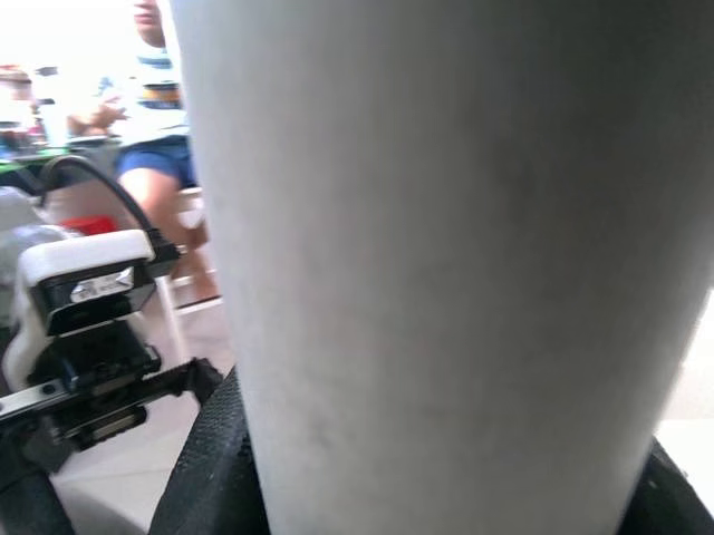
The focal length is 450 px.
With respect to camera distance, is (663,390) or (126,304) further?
(126,304)

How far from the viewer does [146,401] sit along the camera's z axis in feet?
0.700

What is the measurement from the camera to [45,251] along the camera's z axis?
17.9 cm

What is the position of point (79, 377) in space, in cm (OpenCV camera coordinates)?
(-11.6, 4.6, 18.7)

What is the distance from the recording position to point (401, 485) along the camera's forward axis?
0.058 m

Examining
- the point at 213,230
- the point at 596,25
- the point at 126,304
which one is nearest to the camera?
the point at 596,25

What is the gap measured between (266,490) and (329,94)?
0.055 meters

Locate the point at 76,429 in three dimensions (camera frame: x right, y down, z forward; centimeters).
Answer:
(-12.0, 7.0, 19.2)

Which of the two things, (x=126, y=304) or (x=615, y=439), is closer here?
(x=615, y=439)

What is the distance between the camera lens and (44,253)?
17.8 cm

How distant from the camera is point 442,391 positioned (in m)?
0.052

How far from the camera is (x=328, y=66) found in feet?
0.139

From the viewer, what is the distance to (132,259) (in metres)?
0.193

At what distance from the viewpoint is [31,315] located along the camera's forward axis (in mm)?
183

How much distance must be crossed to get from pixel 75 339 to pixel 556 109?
0.208m

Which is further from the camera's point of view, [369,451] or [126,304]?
[126,304]

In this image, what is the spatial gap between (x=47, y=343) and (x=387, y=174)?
19.7 cm

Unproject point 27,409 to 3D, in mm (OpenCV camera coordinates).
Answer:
(-132, 57, 180)

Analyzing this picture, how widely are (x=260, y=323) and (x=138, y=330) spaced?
0.176 m

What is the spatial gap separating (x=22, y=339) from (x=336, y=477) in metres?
0.188

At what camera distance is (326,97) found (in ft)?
0.142

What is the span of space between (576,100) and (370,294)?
27 mm

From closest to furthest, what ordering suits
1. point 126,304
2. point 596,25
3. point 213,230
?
point 596,25, point 213,230, point 126,304
